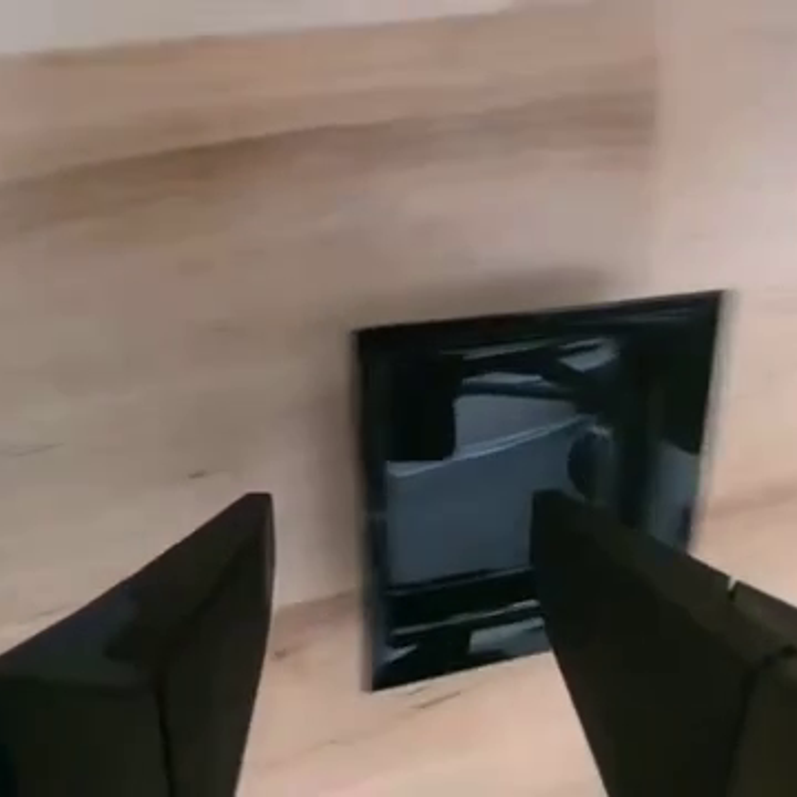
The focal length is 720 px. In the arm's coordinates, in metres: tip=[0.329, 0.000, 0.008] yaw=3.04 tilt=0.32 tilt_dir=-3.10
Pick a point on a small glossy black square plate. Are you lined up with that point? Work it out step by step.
Small glossy black square plate: at (516, 406)
Where the gripper would land: (404, 525)
Error right in the picture ≈ 0.016 m
Error up in the picture ≈ 0.018 m
Picture right, in the arm's axes = (cos(yaw), sin(yaw)) = (cos(3.04), sin(3.04)) = (-0.995, 0.101)
Picture up, in the arm's axes = (-sin(yaw), cos(yaw)) = (-0.101, -0.995)
Move = error right × picture right + error up × picture up = 0.016 × (-0.995, 0.101) + 0.018 × (-0.101, -0.995) = (-0.018, -0.016) m
Target = tip + move = (0.329, 0.000) + (-0.018, -0.016) = (0.311, -0.016) m
Distance to move = √((-0.018)² + (-0.016)²) = 0.024 m
Lined up (within 0.02 m)? 0.024 ≥ 0.02, so no
